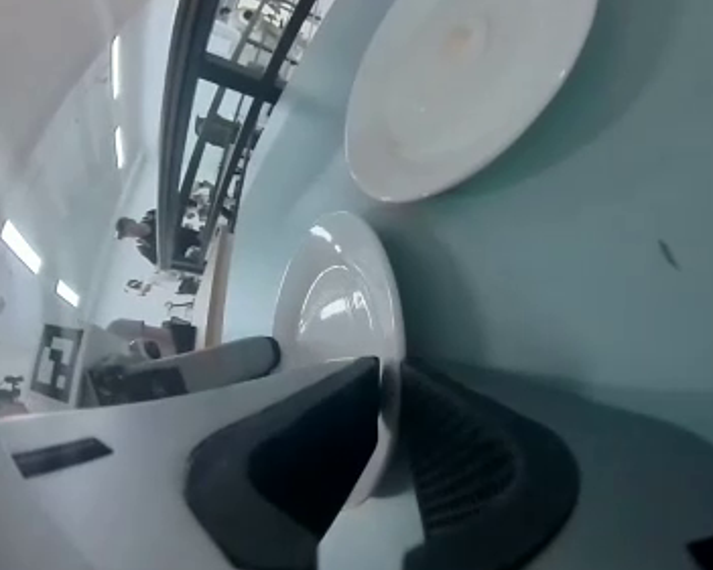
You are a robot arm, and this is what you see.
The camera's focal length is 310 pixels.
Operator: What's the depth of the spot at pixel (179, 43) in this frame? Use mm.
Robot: 486 mm.
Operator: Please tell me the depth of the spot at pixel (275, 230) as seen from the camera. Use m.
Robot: 0.34 m.
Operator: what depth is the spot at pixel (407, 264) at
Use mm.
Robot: 134 mm.
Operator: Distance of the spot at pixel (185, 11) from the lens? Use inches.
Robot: 16 in.
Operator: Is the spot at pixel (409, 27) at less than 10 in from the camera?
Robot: Yes.
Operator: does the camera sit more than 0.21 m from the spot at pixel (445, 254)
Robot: No.
